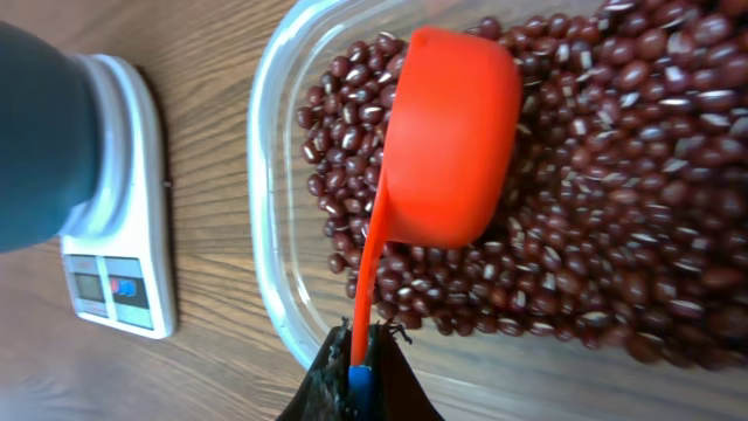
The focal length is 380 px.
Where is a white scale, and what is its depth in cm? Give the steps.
Position in the image: (115, 229)
Endpoints: (104, 55), (121, 328)
Apparent span = √((121 − 104)² + (328 − 55)²) = 274 px
Physical span ≈ 21.2 cm
Distance from the camera = focal length × physical span ÷ apparent span = 380 × 21.2 ÷ 274 = 29.4 cm
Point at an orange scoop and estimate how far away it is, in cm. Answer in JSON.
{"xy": [456, 109], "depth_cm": 8.9}
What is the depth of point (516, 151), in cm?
11.8
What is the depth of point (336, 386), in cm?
6.4
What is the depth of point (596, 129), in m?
0.108
